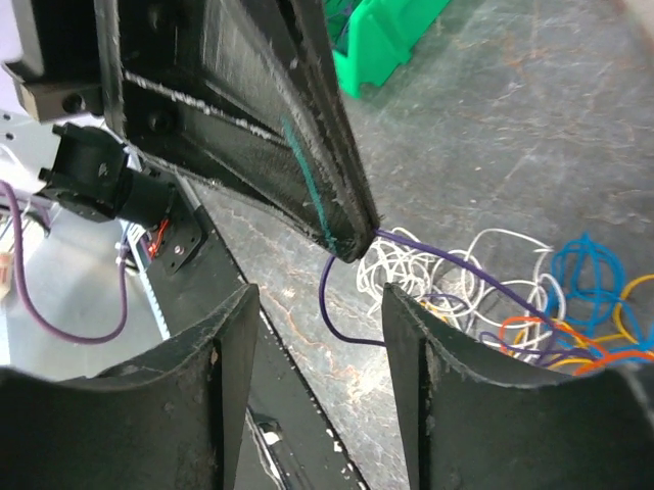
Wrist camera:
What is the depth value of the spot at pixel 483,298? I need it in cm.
27 cm
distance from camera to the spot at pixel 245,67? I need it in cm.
10 cm
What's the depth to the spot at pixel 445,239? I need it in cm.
30 cm
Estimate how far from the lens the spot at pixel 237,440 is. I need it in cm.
10 cm
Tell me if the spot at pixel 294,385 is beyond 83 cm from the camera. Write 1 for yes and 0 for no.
0
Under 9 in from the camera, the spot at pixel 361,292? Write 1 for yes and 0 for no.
0
